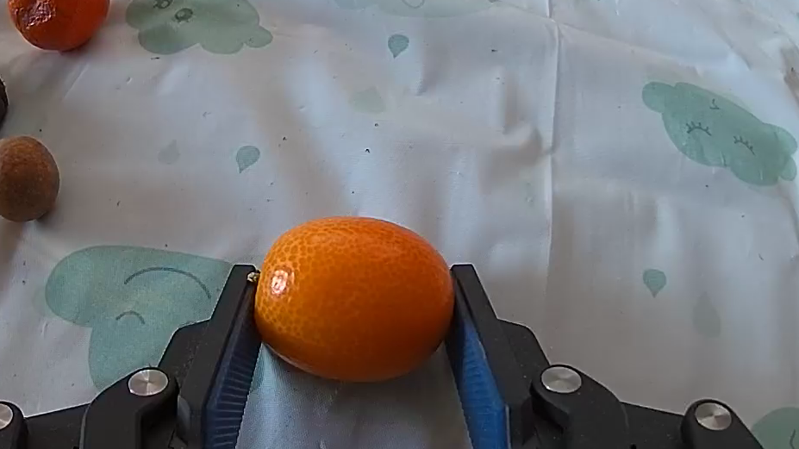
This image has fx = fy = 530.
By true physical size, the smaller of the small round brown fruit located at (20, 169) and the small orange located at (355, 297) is the small round brown fruit.
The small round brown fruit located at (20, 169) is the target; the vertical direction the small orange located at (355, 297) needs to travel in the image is up.
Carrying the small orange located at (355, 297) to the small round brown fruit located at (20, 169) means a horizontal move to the left in the frame.
